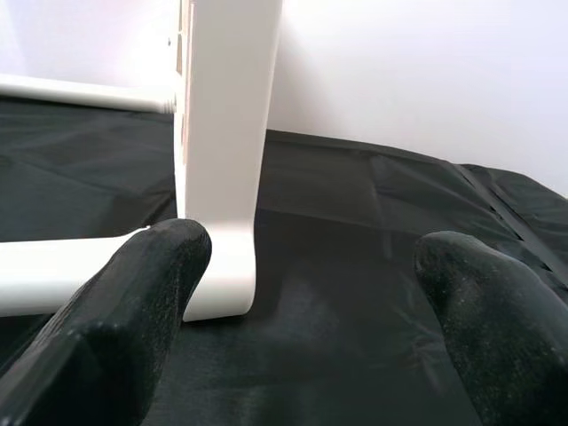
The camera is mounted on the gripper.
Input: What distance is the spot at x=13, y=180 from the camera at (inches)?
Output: Around 13.4 inches
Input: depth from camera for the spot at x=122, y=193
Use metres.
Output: Around 0.339 metres
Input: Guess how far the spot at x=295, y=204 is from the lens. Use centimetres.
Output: Around 38.7 centimetres
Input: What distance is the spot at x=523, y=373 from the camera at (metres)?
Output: Around 0.060 metres
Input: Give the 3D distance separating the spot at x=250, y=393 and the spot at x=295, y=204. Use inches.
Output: Around 8.8 inches
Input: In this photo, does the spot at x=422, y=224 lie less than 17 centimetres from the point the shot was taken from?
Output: Nope
